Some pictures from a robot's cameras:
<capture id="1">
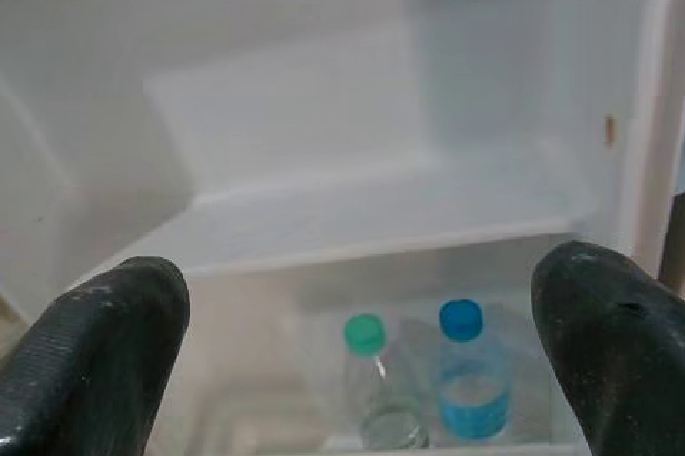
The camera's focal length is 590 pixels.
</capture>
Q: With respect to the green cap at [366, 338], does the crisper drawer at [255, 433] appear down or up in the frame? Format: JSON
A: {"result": "down"}
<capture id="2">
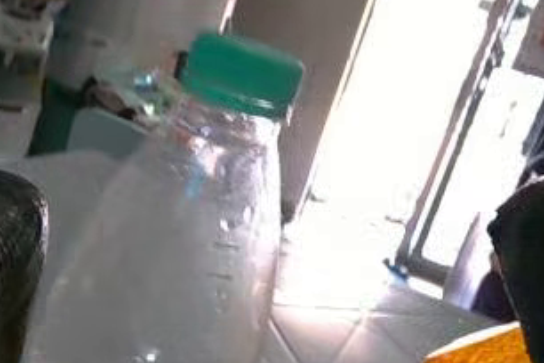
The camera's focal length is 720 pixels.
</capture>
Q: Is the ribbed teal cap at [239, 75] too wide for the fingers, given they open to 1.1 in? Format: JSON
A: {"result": false}
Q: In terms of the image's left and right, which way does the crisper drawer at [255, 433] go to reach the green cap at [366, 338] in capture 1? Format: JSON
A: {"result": "right"}
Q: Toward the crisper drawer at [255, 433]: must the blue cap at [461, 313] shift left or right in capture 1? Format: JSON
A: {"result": "left"}
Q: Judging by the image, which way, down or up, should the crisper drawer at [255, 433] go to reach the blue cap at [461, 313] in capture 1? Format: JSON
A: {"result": "up"}
